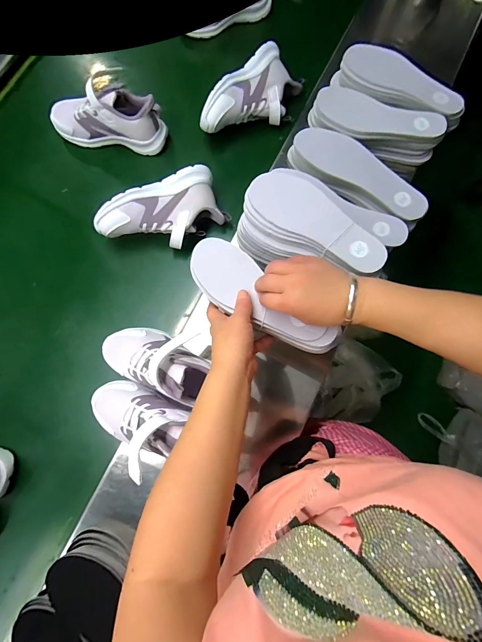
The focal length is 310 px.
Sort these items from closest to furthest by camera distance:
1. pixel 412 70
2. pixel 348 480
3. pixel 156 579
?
pixel 156 579 → pixel 348 480 → pixel 412 70

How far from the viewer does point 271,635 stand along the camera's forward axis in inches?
6.19

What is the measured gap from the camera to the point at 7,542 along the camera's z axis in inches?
18.39

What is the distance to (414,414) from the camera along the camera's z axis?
1.245 m

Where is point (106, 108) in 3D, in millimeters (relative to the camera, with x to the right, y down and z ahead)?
(-225, -355, 515)

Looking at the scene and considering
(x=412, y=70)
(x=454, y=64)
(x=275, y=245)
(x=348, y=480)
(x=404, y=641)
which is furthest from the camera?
(x=454, y=64)

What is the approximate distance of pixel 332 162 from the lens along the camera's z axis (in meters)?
0.519

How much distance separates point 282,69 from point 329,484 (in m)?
0.677

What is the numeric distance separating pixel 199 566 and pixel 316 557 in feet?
0.328

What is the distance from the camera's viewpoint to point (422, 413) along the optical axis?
1174mm

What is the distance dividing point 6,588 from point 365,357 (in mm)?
1041

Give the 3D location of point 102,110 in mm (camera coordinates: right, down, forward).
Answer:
(-232, -355, 520)

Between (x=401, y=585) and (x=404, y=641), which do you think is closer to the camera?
(x=404, y=641)

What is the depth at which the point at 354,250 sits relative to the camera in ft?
1.250

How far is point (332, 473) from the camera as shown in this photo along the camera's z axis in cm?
28.6

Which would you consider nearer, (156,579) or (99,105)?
(156,579)

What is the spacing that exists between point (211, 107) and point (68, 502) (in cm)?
69.8

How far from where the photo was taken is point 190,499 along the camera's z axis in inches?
10.02

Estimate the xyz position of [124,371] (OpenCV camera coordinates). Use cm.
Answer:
(-16.5, 7.2, 44.0)

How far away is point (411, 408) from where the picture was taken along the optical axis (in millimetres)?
1259

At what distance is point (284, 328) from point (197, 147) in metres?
0.431

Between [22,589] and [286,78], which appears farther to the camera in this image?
[286,78]

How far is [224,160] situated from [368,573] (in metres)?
0.633
